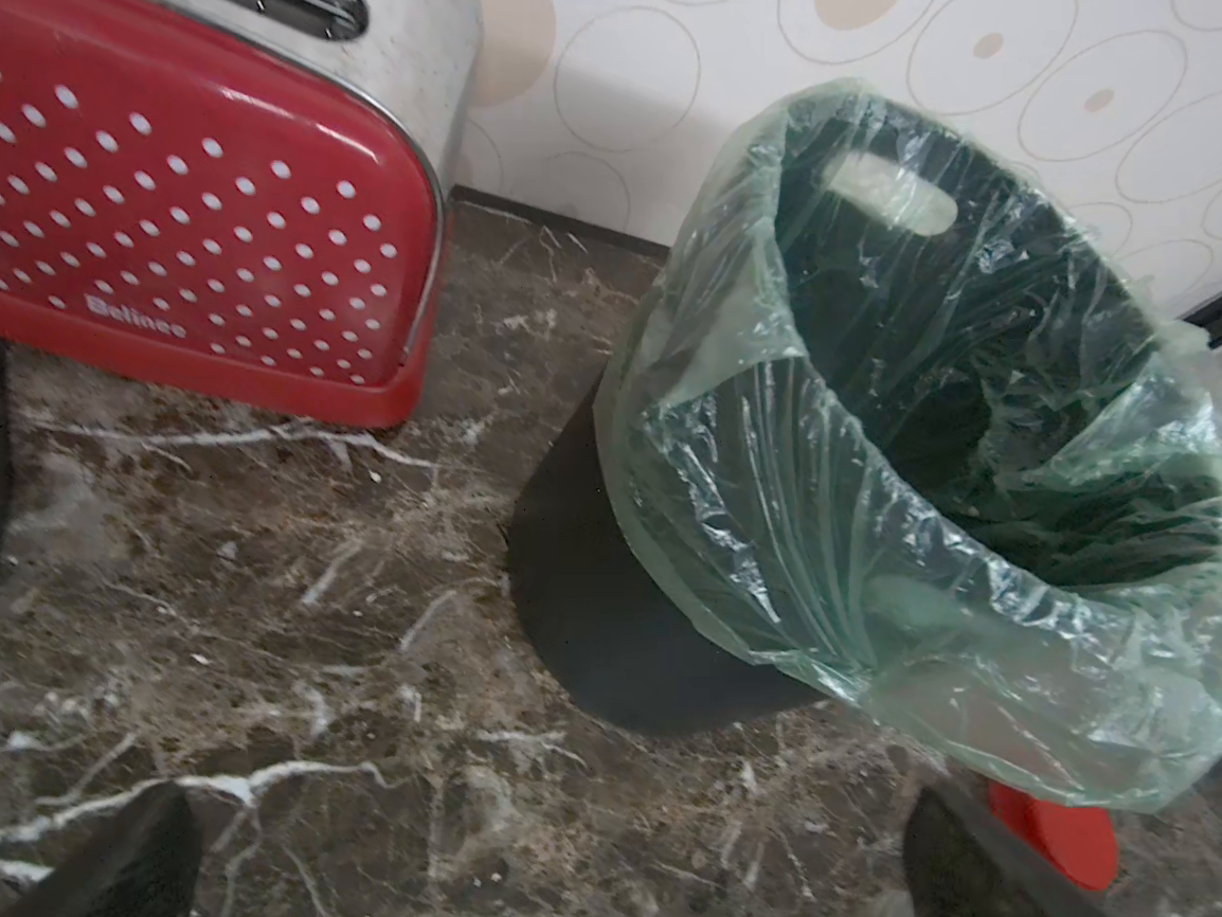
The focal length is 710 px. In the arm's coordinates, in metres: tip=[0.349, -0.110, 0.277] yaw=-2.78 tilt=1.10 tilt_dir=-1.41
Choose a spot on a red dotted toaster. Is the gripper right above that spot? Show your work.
Red dotted toaster: pixel (113, 161)
Spot straight below the gripper: (329, 900)
Offset right in the picture ≈ -0.130 m
Offset up in the picture ≈ 0.213 m
Picture right, in the arm's axes = (cos(yaw), sin(yaw)) = (cos(-2.78), sin(-2.78)) = (-0.935, -0.354)
Picture up, in the arm's axes = (-sin(yaw), cos(yaw)) = (0.354, -0.935)
Move = offset right × picture right + offset up × picture up = -0.130 × (-0.935, -0.354) + 0.213 × (0.354, -0.935) = (0.197, -0.153) m
New position = tip + move = (0.349, -0.110) + (0.197, -0.153) = (0.546, -0.263) m
Length of the move = √(0.197² + (-0.153)²) = 0.249 m
Lined up (within 0.02 m)? 0.249 ≥ 0.02, so no
